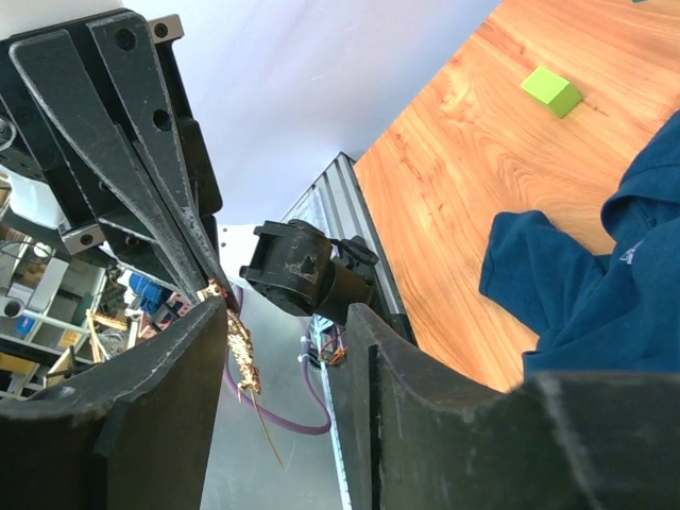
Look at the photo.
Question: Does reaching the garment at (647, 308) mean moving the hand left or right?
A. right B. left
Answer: A. right

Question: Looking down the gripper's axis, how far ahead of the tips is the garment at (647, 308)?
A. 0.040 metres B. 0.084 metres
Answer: A. 0.040 metres

